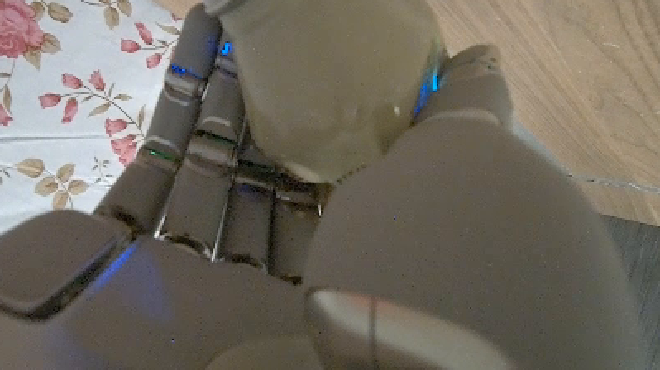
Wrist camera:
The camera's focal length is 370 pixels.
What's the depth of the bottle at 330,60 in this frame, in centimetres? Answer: 9.2 centimetres
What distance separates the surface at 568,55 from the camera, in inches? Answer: 10.5 inches
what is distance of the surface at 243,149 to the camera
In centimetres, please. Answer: 11.2 centimetres
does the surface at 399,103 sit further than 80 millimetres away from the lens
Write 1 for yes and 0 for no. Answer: 1
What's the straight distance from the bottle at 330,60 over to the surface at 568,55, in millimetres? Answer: 231 millimetres
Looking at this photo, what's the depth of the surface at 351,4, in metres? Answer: 0.090 metres
